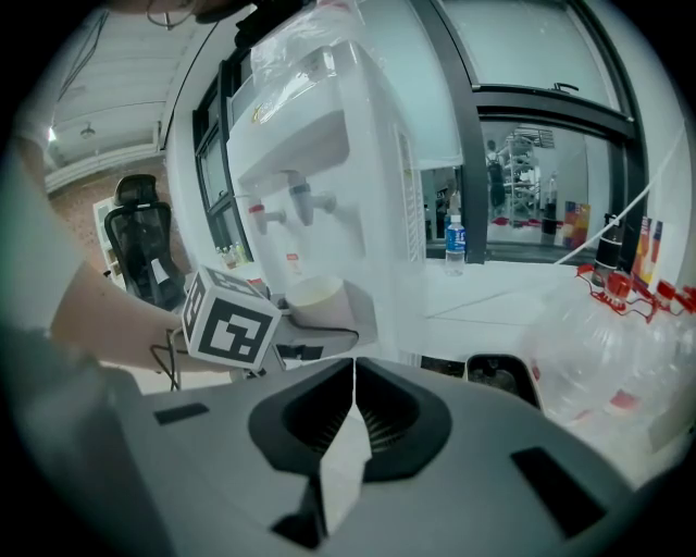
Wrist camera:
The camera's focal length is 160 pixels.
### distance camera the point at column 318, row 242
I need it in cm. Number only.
24.4

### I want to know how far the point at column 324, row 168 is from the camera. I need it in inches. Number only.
7.1

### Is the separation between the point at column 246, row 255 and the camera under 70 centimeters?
no

